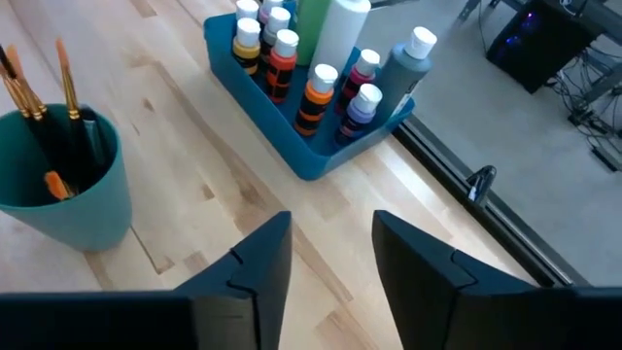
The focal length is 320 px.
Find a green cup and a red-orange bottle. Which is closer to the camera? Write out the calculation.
Green cup: pixel (85, 222), depth ≈ 22.7 cm
Red-orange bottle: pixel (284, 56), depth ≈ 38.7 cm
Comparison: 22.7 < 38.7
Closer: green cup
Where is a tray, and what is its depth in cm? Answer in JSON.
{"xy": [312, 155], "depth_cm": 34.0}
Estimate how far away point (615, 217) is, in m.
1.83
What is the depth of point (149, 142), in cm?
36.9
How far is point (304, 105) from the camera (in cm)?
39.2
